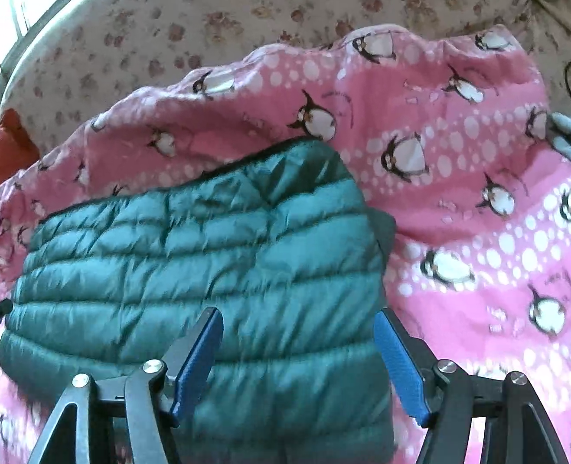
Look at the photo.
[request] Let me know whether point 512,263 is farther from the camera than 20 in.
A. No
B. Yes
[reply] A
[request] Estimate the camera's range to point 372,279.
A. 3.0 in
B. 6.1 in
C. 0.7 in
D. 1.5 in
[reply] B
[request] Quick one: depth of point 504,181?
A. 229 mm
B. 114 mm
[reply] A
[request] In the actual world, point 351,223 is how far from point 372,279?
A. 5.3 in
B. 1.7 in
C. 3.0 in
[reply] B
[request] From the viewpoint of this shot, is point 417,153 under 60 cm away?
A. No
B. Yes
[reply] B
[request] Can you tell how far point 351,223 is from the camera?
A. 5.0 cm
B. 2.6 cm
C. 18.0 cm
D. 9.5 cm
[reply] C
